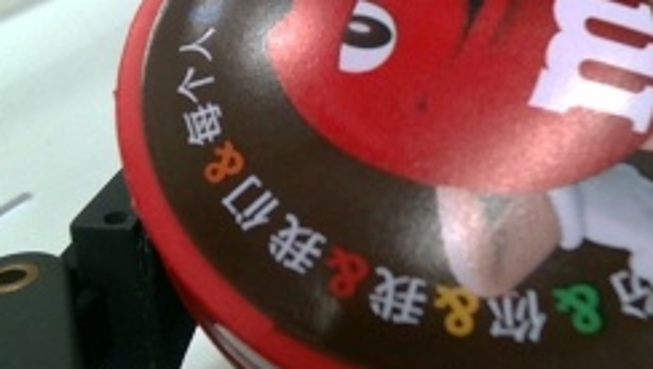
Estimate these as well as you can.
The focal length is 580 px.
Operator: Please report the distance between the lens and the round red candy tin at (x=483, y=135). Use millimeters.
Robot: ~69 millimeters
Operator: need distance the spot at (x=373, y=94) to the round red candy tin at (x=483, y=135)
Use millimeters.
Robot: ~14 millimeters
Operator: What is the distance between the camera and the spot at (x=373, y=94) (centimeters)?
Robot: ~7.2 centimeters
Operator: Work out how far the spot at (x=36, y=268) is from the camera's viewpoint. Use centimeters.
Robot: ~8.1 centimeters
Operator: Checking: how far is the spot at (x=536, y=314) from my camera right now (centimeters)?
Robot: ~6.0 centimeters
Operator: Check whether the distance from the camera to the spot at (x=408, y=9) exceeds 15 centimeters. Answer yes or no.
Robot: no
